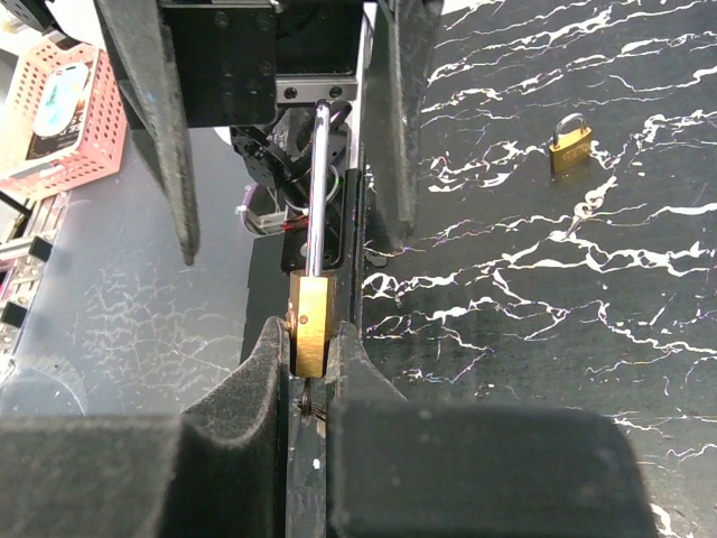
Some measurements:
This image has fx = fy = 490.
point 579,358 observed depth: 372 millimetres
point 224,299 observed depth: 535 millimetres
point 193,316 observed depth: 542 millimetres
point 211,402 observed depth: 81 millimetres
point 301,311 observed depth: 128 millimetres
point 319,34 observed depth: 198 millimetres
